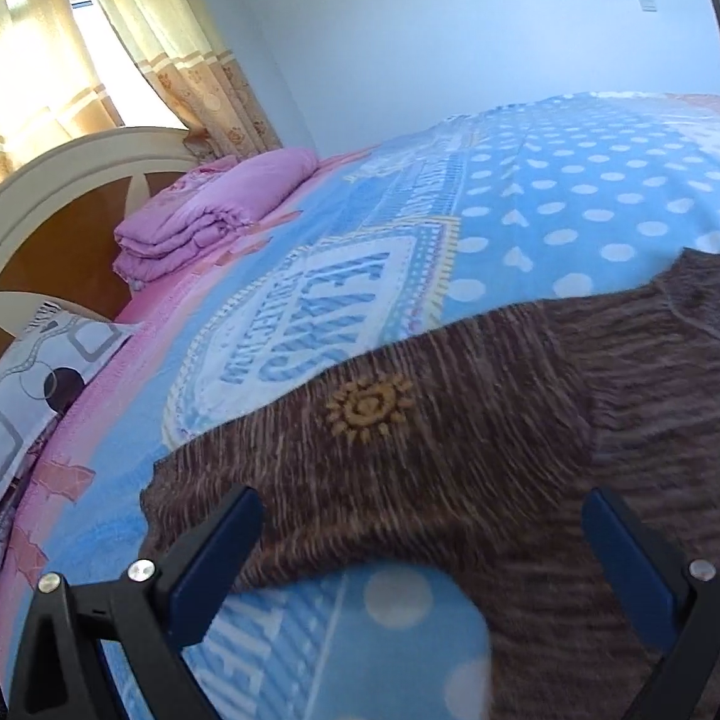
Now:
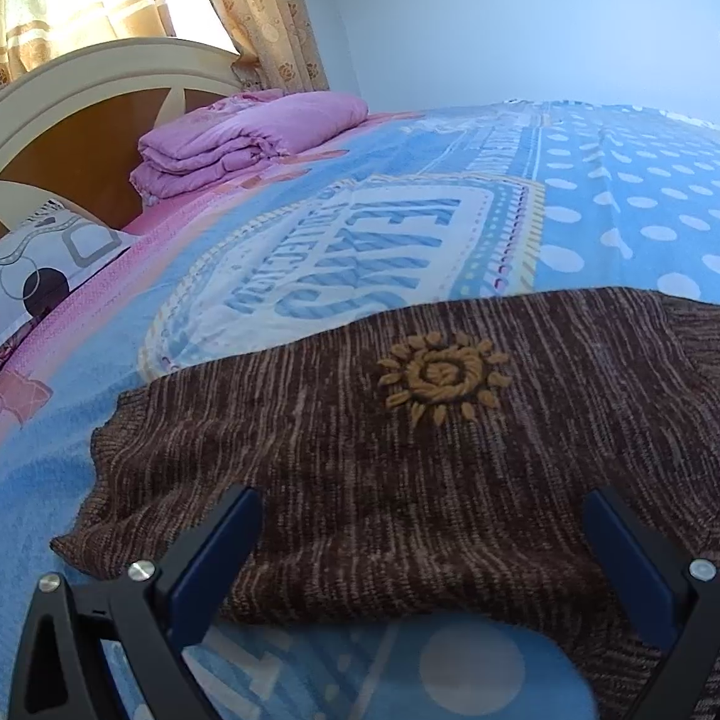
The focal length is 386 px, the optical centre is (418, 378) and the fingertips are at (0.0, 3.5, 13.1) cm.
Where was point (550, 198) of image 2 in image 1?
[464, 231]
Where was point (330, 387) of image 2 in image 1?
[297, 429]
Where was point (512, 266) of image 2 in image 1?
[423, 308]
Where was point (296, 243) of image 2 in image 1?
[267, 316]
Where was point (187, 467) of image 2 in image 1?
[212, 502]
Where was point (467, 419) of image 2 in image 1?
[382, 434]
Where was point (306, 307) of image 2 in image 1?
[280, 371]
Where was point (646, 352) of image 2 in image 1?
[527, 355]
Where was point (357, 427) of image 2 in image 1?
[315, 452]
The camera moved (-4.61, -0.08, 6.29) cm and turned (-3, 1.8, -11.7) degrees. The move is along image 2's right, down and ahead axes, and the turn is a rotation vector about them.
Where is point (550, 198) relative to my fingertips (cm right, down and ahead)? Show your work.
Same point in image 1: (464, 231)
Lens distortion: too large to triangulate
Estimated depth ≈ 28.3 cm
Right of the camera ≈ 11.0 cm
Down from the camera ≈ -15.0 cm
Offset = (right, down, depth) - fingertips = (11.0, -15.0, 28.3) - (0.0, 3.5, 13.1) = (11.0, -18.5, 15.2) cm
Between the fingers? no
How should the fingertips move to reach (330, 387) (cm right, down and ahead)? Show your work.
Same point in image 1: (297, 429)
Lens distortion: too large to triangulate
Estimated depth ≈ 15.8 cm
Right of the camera = (x - centre x) * depth / focal length = (330 - 418) * 15.8 / 386 = -3.6 cm
Down from the camera = (y - centre y) * depth / focal length = (387 - 378) * 15.8 / 386 = 0.4 cm
Offset = (right, down, depth) - fingertips = (-3.6, 0.4, 15.8) - (0.0, 3.5, 13.1) = (-3.6, -3.1, 2.7) cm
Between the fingers? no
